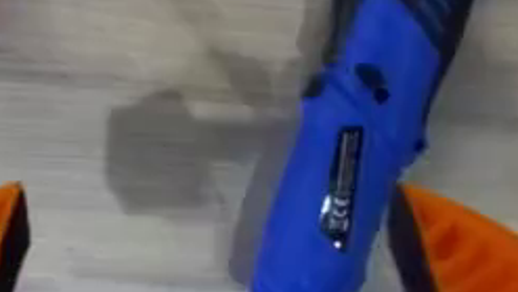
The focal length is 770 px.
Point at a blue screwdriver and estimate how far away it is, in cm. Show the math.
Position in the image: (401, 3)
Edge pixels: (303, 95), (424, 136)
Size in pixels = sqrt((424 - 303)**2 + (136 - 95)**2) = 128 px
Actual size ~ 5.1 cm
Depth = focal length * actual size / size in pixels = 770 * 5.1 / 128 = 30.7 cm
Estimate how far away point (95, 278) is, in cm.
36.5
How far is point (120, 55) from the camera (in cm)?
34.1
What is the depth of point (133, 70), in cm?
34.2
